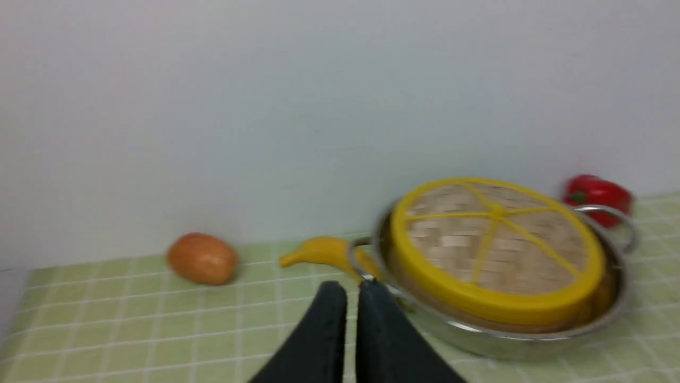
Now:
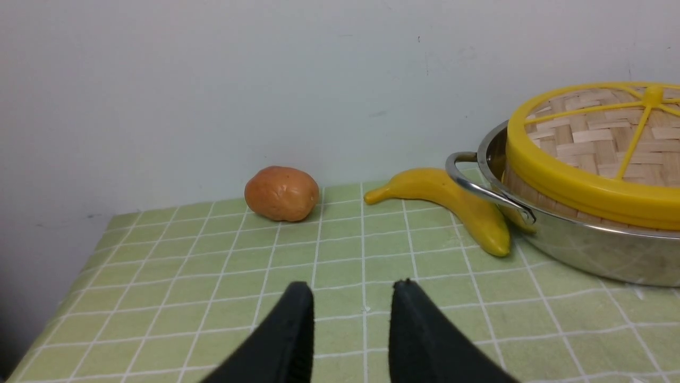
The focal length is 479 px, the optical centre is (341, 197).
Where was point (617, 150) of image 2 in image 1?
[471, 257]
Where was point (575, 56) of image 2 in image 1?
[450, 150]
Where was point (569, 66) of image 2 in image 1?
[446, 157]
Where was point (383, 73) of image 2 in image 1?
[297, 157]
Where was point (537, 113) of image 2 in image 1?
[415, 210]
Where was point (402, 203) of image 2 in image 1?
[311, 267]
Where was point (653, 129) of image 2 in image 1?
[497, 239]
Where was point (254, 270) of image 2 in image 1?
[181, 337]
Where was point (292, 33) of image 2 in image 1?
[217, 124]
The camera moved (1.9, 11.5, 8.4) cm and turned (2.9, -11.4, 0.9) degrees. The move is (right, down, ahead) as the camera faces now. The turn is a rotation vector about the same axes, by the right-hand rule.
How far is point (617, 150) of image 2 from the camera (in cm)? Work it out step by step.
Match in image 1: (471, 257)
Lens distortion: small
With the camera's turn undone = (471, 257) rotated by (-2.9, 11.4, -0.9) degrees = (584, 285)
Disparity in y = 285 - 150 = 135 px
Pixels from centre = 285 - 197 = 88 px
Depth = (focal length * move down - pixels from centre * move ahead) / disparity = (479 * 11.5 - 88 * 8.4) / 135 = (5508.5 - 739.2) / 135 = 4769.3 / 135 = 35.3 cm
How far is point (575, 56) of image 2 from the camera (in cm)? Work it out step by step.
Match in image 1: (450, 150)
Lens distortion: small
With the camera's turn undone = (450, 150) rotated by (-2.9, 11.4, -0.9) degrees = (555, 169)
Disparity in y = 169 - 56 = 113 px
Pixels from centre = 169 - 197 = -28 px
Depth = (focal length * move down - pixels from centre * move ahead) / disparity = (479 * 11.5 - (-28) * 8.4) / 113 = (5508.5 - (-235.2)) / 113 = 5743.7 / 113 = 50.8 cm
